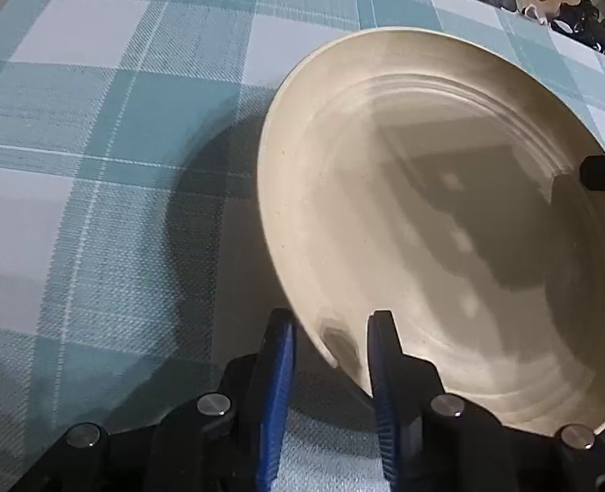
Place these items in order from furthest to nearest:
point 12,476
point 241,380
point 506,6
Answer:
1. point 506,6
2. point 12,476
3. point 241,380

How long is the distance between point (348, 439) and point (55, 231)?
0.560 feet

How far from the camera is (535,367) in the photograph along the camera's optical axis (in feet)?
0.547

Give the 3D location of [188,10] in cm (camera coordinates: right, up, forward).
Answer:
(-8.8, 17.4, 28.1)

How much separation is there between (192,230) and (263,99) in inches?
3.95

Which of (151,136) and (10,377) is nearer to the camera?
(10,377)

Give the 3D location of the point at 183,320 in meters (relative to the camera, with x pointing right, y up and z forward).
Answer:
(-0.054, -0.034, 0.189)

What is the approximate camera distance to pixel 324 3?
12.64 inches

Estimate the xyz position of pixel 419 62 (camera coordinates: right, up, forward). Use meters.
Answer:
(0.061, 0.096, 0.206)

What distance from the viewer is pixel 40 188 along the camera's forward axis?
197 millimetres

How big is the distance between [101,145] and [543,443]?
236 millimetres

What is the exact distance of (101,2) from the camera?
26.7 cm

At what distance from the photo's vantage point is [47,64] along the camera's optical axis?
23.1cm

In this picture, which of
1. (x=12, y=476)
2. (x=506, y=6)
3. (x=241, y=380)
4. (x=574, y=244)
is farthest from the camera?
(x=506, y=6)

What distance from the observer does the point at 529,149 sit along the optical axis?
217 mm

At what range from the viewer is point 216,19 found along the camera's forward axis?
11.11 inches

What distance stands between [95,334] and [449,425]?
0.158 metres

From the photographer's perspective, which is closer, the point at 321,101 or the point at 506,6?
the point at 321,101

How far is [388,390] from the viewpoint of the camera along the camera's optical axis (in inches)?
3.29

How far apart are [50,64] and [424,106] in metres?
0.239

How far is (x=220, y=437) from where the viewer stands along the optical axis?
0.075 m

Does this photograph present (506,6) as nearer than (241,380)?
No

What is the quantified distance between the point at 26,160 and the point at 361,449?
0.228 m
